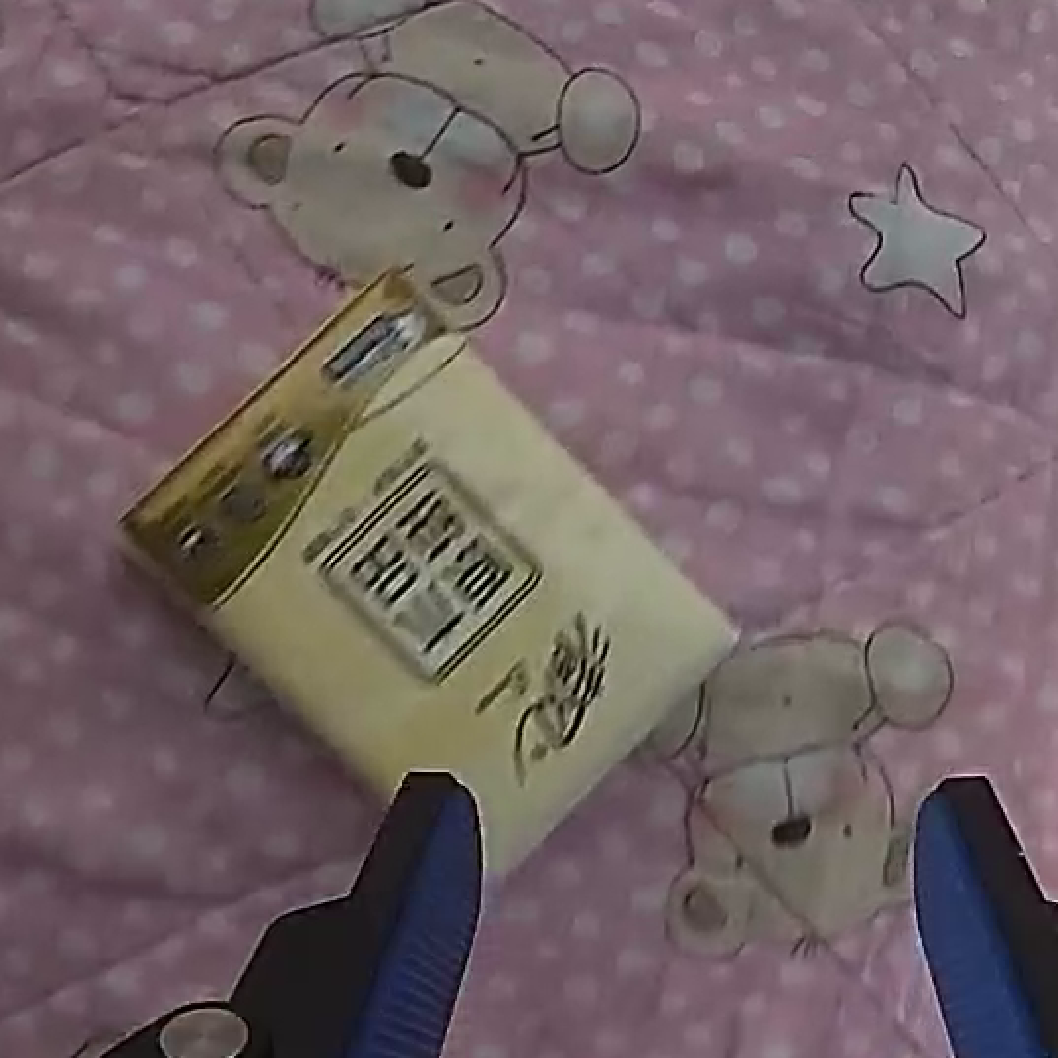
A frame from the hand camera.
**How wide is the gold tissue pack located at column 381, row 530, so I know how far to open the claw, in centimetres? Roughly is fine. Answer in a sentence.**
The breadth of the gold tissue pack located at column 381, row 530 is about 7 centimetres.

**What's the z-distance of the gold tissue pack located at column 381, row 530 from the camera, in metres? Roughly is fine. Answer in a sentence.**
The estimated depth of the gold tissue pack located at column 381, row 530 from the camera is 0.16 metres.

